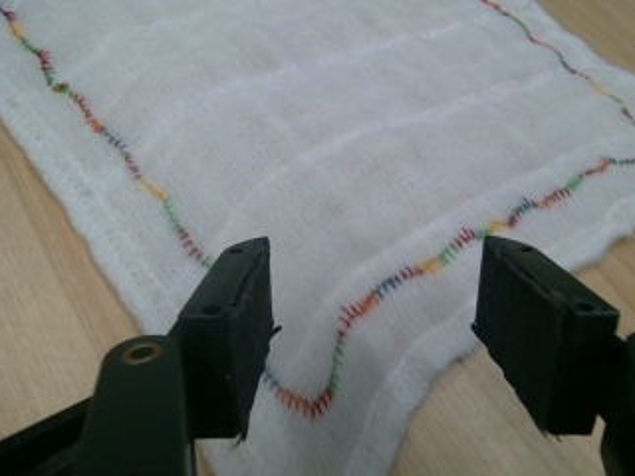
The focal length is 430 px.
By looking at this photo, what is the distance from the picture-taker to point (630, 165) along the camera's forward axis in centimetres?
19.7

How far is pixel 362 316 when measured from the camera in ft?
0.47

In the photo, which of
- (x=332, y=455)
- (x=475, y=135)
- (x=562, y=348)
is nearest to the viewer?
(x=562, y=348)

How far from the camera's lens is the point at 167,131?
6.81 inches

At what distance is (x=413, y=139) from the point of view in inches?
7.29

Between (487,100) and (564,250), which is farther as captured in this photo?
(487,100)

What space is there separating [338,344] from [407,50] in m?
0.15

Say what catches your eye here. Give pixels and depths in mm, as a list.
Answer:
- cloth [316, 129]: 182 mm

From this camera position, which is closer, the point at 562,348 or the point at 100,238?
the point at 562,348

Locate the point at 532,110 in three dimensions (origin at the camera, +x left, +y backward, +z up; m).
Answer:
(-0.106, -0.206, 0.063)

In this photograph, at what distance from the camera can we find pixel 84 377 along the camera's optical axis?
0.415 feet

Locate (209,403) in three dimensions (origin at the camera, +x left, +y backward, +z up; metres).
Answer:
(0.018, -0.072, -0.027)

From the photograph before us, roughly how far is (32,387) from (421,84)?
19.1 cm

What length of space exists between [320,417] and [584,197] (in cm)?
14.7

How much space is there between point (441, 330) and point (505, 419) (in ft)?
0.11

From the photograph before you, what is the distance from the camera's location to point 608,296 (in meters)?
0.16

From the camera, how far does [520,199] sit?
0.584ft

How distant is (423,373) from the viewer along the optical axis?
0.14 m
